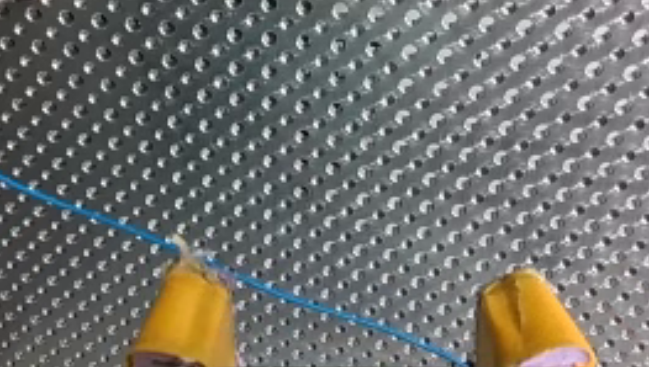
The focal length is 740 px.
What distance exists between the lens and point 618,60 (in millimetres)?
387

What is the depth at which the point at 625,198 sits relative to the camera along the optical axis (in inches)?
16.72

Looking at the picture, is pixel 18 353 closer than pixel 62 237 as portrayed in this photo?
No

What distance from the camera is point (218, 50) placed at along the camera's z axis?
0.425 meters

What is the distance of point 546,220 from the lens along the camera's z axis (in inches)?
17.35

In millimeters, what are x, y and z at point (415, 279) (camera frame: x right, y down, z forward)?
(59, 62, 478)

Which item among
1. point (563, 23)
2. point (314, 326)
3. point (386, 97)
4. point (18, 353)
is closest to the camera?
point (563, 23)

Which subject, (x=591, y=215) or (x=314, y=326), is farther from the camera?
(x=314, y=326)

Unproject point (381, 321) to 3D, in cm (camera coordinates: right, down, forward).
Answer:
(3.8, 9.3, 49.9)

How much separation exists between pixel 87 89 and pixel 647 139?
325 millimetres

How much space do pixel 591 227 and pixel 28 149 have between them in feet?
1.159

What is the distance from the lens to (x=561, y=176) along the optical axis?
0.425 metres

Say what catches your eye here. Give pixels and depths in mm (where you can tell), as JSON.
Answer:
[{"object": "blue cable", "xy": [67, 205]}, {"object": "perforated table", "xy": [561, 50], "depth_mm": 390}]

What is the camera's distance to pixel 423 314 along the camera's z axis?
490 mm

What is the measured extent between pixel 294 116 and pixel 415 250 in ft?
0.377

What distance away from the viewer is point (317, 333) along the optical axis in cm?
51.4

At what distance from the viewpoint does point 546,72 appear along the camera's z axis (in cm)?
39.7

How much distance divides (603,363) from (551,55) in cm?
21.7
